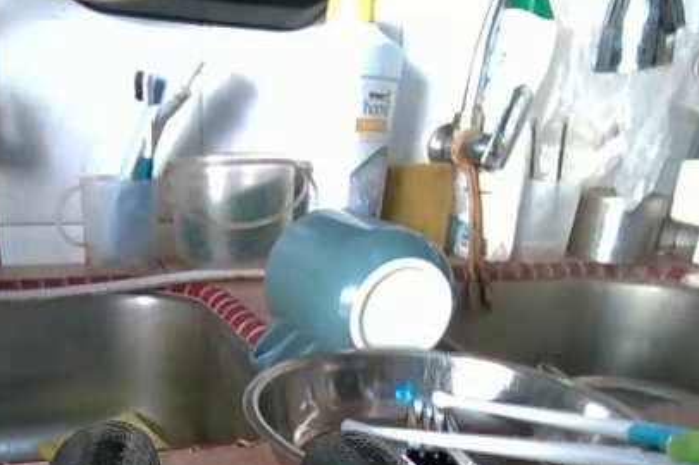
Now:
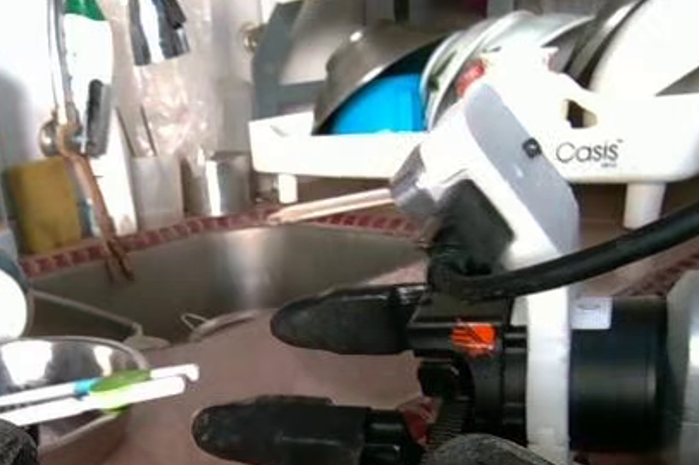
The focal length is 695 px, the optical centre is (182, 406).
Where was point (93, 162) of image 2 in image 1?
[484, 176]
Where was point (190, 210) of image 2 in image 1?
[572, 250]
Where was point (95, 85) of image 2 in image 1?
[520, 91]
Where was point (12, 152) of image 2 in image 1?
[399, 150]
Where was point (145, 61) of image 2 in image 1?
[610, 67]
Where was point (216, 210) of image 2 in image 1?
[604, 256]
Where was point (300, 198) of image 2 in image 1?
out of view
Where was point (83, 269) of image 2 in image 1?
hidden
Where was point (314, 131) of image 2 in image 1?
out of view
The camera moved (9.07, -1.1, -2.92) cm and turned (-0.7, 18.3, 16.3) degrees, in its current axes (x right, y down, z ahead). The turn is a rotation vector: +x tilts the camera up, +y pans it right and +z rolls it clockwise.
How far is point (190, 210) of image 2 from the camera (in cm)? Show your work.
Match in image 1: (572, 250)
Lens distortion: small
Without the rotation = (572, 250) rotated by (0.7, -18.3, -16.3) degrees = (268, 194)
Disparity in x = 268 - 190 = 78 px
Pixels from centre = 268 - 182 = 86 px
Depth = (focal length * move right - pixels from centre * move ahead) / disparity = (695 * 9.07 - 86 * (-2.92)) / 78 = (6303.65 - (-251.12)) / 78 = 6554.77 / 78 = 84.0 cm
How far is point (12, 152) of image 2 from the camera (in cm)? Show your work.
Match in image 1: (399, 150)
Lens distortion: small
Without the rotation = (399, 150) rotated by (0.7, -18.3, -16.3) degrees = (95, 130)
Disparity in x = 95 - 12 = 83 px
Pixels from centre = 95 - 182 = -87 px
Depth = (focal length * move right - pixels from centre * move ahead) / disparity = (695 * 9.07 - (-87) * (-2.92)) / 83 = (6303.65 - 254.04) / 83 = 6049.61 / 83 = 72.9 cm
